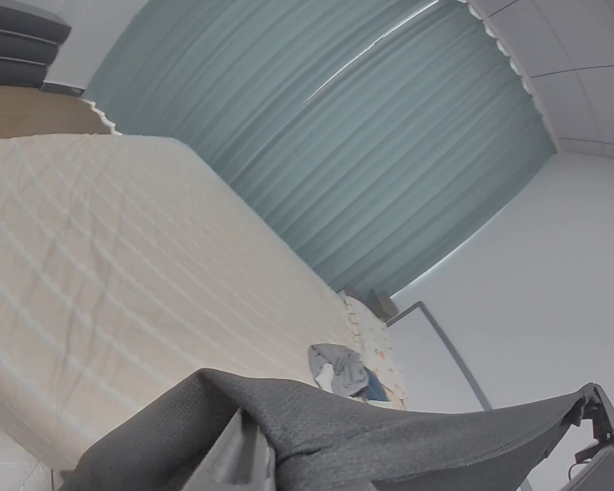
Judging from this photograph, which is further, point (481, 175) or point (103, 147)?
point (481, 175)

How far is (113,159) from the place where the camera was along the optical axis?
63.9cm

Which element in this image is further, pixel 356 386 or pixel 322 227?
pixel 322 227

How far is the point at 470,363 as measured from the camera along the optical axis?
111.4 centimetres

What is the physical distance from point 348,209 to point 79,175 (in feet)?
5.414

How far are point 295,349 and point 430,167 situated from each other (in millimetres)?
1677

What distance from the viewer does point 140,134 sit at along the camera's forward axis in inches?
61.71

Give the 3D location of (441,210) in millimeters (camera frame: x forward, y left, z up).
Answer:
(1849, -1099, 295)

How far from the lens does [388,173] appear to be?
1.745m

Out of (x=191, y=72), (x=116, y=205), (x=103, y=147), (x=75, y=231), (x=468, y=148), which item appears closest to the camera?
(x=75, y=231)

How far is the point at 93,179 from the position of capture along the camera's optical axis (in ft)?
1.657

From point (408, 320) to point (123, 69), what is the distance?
119.88 inches

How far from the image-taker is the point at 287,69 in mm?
1490

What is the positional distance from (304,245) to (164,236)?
4.424 ft

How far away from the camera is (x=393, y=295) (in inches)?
82.69

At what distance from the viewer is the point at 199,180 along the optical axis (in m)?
1.136

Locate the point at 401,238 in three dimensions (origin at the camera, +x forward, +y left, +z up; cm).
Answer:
(192.0, -77.6, 6.2)

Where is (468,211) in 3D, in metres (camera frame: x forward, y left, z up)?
(1.856, -1.379, 0.305)

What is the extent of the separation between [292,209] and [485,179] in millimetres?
1639

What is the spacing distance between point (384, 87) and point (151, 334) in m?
1.955

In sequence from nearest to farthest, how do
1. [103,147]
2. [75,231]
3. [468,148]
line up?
[75,231] → [103,147] → [468,148]

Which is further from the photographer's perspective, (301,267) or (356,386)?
(301,267)

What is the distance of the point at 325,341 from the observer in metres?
1.017
